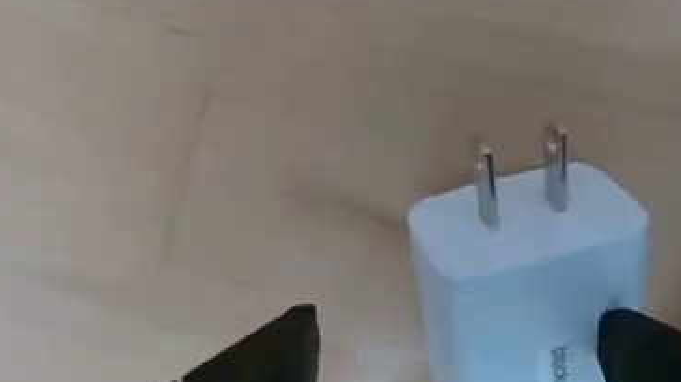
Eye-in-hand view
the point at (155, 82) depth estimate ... 10.2 centimeters
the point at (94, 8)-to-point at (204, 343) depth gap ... 3.4 centimeters
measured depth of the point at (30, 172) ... 11.0 centimeters
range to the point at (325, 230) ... 11.6 centimeters
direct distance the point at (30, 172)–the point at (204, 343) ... 4.8 centimeters
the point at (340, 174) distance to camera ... 11.0 centimeters
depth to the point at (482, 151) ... 10.7 centimeters
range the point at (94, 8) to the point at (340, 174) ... 4.6 centimeters
